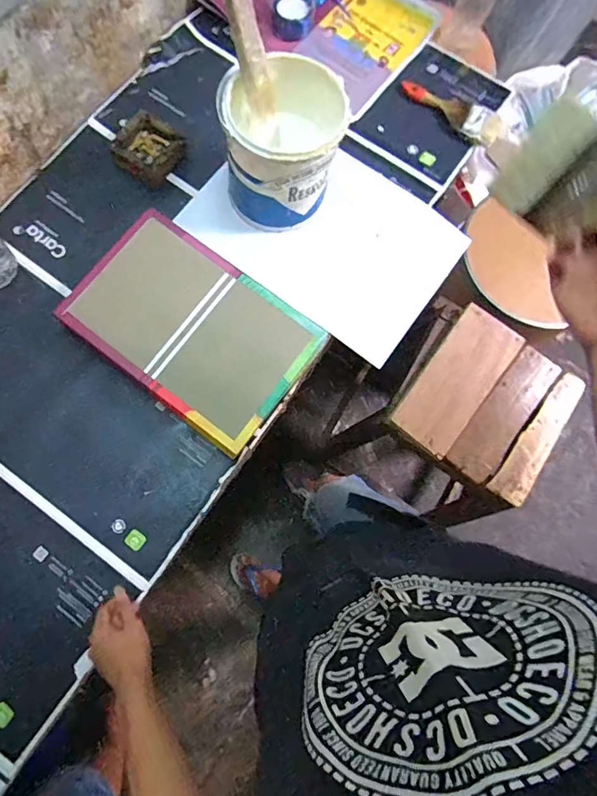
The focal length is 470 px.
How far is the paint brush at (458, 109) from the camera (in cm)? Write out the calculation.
Edges: (401, 82), (499, 135)
Real size parallel to the image plane ≈ 21.6 cm
Apparent size = √((499 − 401)² + (135 − 82)²) = 111 px
Distance from the camera = focal length × real size / apparent size = 470 × 21.6 / 111 = 91.5 cm
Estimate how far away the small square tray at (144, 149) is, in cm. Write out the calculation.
Edges: (121, 127), (175, 169)
Real size parallel to the image plane ≈ 12.4 cm
Apparent size = √((175 − 121)² + (169 − 127)²) = 68 px
Distance from the camera = focal length × real size / apparent size = 470 × 12.4 / 68 = 85.7 cm
